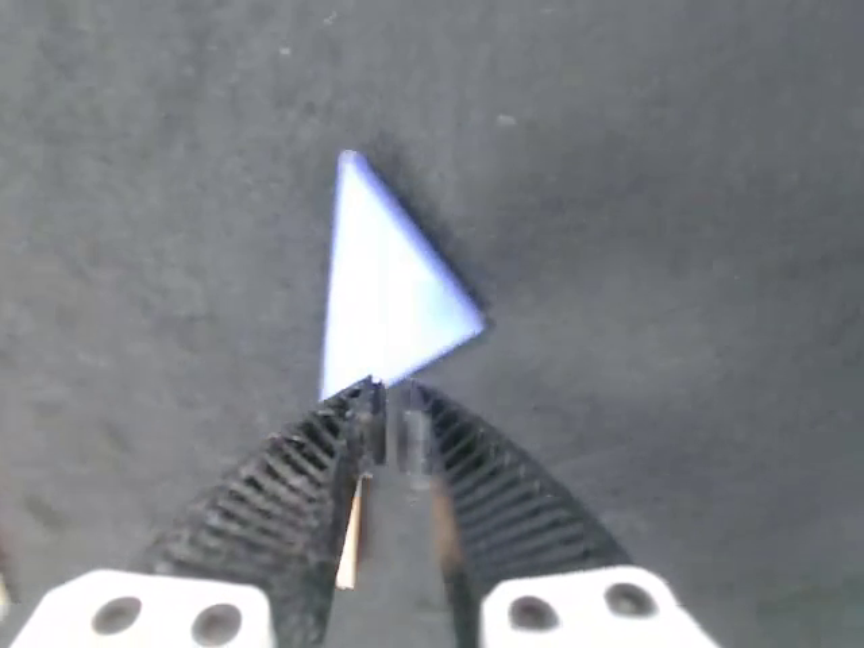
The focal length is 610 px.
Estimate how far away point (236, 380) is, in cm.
16.3
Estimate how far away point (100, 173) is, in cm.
14.2
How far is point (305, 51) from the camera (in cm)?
13.0
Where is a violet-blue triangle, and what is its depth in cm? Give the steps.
Location: (392, 284)
Endpoints: (328, 274), (461, 285)
Apparent span = sqrt((461 - 328)^2 + (285 - 274)^2) = 133 px
Physical span: about 3.3 cm
Distance from the camera = focal length * physical span / apparent span = 610 * 3.3 / 133 = 15.1 cm
